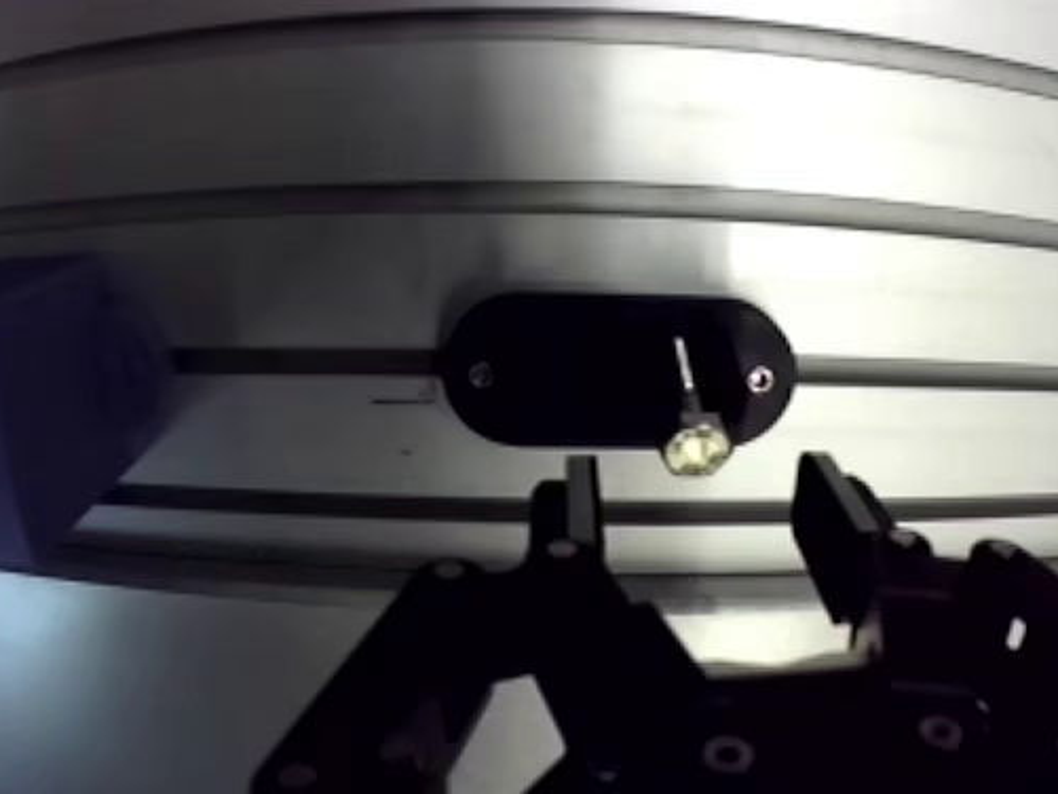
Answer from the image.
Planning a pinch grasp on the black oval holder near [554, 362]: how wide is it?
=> 4 centimeters
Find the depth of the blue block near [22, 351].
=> 19 centimeters
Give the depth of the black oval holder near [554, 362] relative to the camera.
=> 23 centimeters
